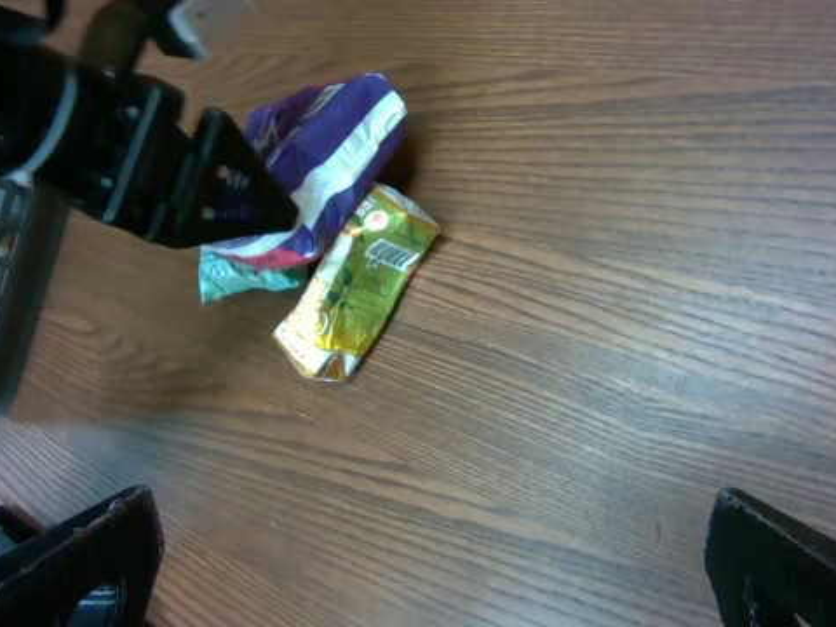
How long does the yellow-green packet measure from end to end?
approx. 13.3 centimetres

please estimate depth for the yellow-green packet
approx. 36.9 centimetres

